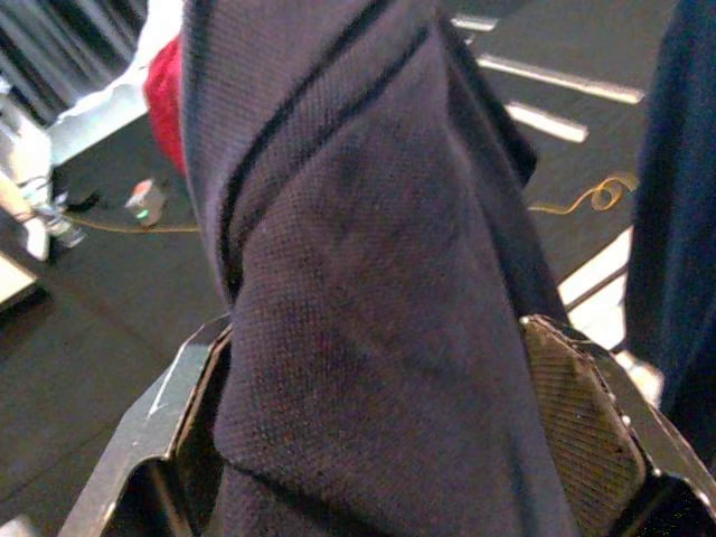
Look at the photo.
depth reading for the surface at (640, 507): 2.6 in
measured depth of the surface at (380, 160): 2.9 in
depth to the surface at (250, 458): 2.4 in
lens-to-surface at (239, 417) distance: 2.5 in
